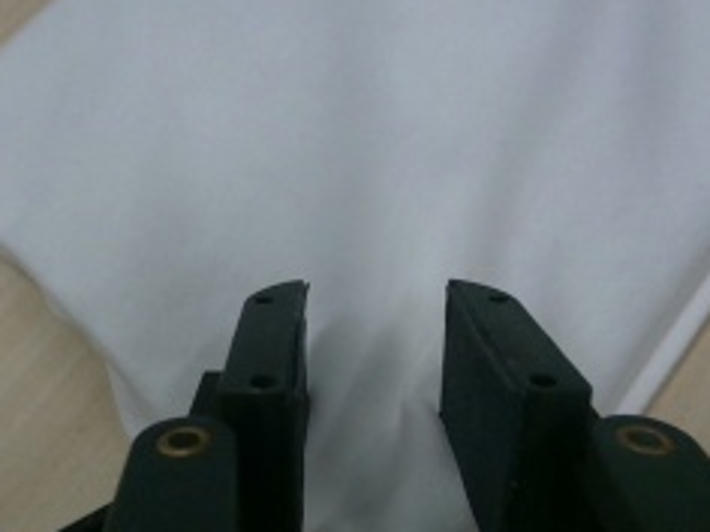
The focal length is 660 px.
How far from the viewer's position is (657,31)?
15.5 cm

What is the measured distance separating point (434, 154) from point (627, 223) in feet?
0.14

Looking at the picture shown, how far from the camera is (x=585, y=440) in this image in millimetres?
72

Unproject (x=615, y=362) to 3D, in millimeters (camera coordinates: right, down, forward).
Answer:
(43, 16, 108)

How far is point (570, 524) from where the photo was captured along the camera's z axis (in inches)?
2.95

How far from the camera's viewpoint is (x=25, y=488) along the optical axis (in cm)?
12.3

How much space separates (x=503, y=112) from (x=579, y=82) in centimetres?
1.8

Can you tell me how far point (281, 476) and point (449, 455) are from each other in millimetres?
32

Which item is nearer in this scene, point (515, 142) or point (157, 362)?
point (157, 362)

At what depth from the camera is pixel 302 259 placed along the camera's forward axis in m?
0.13

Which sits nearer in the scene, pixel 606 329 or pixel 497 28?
pixel 606 329

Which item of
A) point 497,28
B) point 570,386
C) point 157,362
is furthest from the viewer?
point 497,28

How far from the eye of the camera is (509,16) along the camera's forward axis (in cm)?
16.5

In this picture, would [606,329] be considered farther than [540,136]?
No

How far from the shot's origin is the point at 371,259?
0.13 meters

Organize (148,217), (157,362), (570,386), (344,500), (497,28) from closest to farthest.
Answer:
(570,386), (344,500), (157,362), (148,217), (497,28)

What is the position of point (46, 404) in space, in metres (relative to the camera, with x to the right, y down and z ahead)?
(-0.064, 0.029, 0.131)

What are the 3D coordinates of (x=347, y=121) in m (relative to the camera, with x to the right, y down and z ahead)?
(-0.002, -0.034, 0.155)

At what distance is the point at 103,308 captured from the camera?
0.13m

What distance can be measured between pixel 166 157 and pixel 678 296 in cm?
11.2

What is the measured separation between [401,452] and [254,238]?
60mm

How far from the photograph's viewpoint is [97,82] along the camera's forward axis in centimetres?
16.8

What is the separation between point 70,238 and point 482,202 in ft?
0.29
